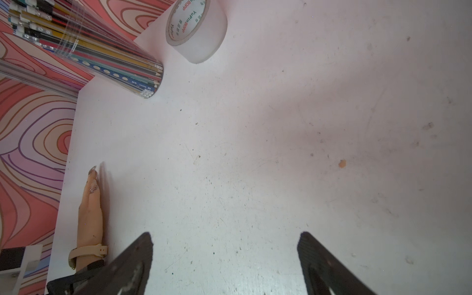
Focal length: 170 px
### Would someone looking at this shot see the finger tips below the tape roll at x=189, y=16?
Yes.

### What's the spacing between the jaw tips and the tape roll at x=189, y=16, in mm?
Roughly 339 millimetres.

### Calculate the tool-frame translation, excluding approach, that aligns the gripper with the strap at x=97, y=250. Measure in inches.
To line the gripper up with the strap at x=97, y=250 in its own frame, it should move 10.0 inches to the left and 8.6 inches down.

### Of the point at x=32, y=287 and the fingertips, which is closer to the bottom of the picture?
The point at x=32, y=287 is closer to the bottom edge than the fingertips.

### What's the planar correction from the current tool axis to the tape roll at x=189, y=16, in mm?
It's 72 millimetres to the left and 151 millimetres up in the gripper's frame.

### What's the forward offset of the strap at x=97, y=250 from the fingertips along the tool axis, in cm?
Something like 13.6 centimetres.

